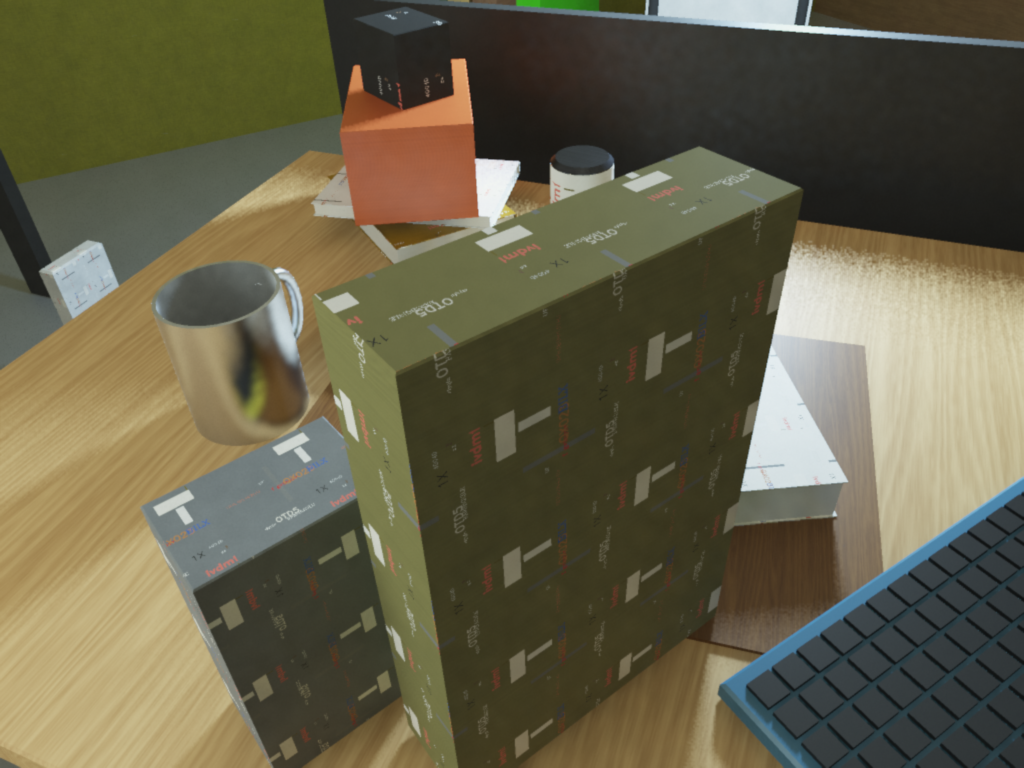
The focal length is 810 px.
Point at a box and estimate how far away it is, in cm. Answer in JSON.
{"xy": [404, 57], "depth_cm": 74.6}
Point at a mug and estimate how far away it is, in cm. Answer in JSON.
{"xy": [239, 356], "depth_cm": 56.8}
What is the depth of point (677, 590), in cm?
42.7
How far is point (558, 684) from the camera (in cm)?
39.6
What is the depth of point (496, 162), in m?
0.90
